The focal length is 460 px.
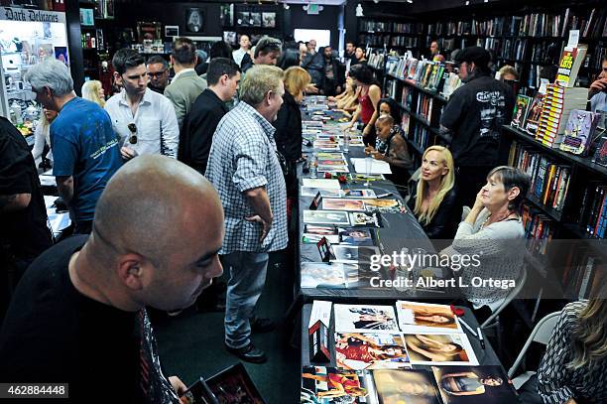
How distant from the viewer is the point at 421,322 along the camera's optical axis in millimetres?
1853

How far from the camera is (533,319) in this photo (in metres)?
2.72

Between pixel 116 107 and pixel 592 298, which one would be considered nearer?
pixel 592 298

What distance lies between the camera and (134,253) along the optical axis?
0.79 m

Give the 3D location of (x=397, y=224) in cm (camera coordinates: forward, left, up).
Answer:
(278, -56, -14)

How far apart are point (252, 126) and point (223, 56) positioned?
3.08 m

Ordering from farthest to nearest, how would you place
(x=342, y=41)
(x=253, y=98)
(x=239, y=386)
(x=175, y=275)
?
(x=342, y=41) > (x=253, y=98) > (x=239, y=386) > (x=175, y=275)

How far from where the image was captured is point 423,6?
11438 millimetres

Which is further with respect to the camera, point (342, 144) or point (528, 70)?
point (528, 70)

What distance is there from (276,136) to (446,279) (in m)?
1.93

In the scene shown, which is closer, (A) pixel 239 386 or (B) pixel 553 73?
(A) pixel 239 386

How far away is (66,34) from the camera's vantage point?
578cm

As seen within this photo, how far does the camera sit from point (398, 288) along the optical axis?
2.06 metres

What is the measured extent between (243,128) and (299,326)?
98 centimetres

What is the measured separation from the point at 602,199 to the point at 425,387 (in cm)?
164

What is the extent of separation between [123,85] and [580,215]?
9.55 ft

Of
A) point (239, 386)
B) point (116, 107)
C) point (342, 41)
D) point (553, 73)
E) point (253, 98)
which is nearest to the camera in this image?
point (239, 386)

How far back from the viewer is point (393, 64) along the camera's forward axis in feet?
25.8

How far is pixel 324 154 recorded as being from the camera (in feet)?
14.3

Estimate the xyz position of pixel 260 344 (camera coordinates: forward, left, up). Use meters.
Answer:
(2.82, 0.26, -0.87)

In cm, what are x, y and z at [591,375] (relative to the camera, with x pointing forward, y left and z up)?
(161, -100, -60)

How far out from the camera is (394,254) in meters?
2.25

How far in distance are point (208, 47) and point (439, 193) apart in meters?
7.50
